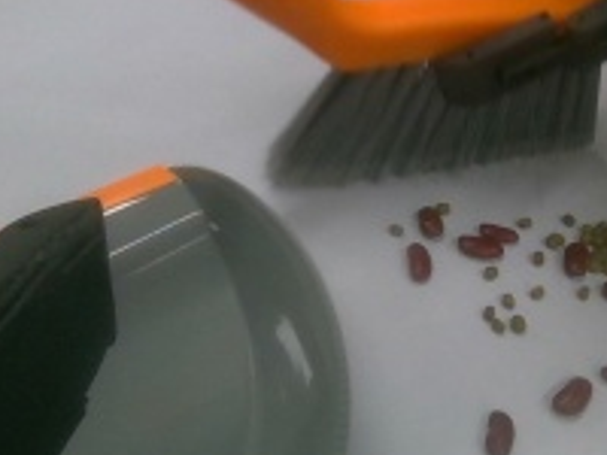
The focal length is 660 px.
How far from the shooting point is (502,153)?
265 mm

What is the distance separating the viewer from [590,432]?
191mm

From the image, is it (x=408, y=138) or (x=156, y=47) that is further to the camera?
(x=156, y=47)

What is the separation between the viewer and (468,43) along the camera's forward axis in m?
0.211

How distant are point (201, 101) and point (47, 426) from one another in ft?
0.725

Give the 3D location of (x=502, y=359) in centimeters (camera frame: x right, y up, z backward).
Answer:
(6.2, -4.1, -20.6)

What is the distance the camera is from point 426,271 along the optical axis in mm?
225

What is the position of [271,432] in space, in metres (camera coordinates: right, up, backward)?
(-0.008, -0.055, -0.183)

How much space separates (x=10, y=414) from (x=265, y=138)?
0.209 meters

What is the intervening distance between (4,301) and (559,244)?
0.213m

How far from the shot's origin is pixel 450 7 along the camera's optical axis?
205mm

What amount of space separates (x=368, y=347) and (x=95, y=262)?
134 millimetres

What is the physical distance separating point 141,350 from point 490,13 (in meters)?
0.150

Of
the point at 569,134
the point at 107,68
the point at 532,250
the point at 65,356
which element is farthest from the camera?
the point at 107,68

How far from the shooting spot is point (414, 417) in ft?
0.624

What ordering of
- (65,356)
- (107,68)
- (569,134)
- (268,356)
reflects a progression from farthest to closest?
(107,68), (569,134), (268,356), (65,356)

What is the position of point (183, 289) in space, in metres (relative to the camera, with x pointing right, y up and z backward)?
(-0.038, -0.019, -0.212)

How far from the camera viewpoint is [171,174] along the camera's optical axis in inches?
9.38

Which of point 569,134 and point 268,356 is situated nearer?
point 268,356

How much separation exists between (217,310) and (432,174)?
107mm

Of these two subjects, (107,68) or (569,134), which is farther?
(107,68)

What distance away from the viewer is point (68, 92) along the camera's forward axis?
27.9 cm

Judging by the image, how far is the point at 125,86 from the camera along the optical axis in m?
0.286
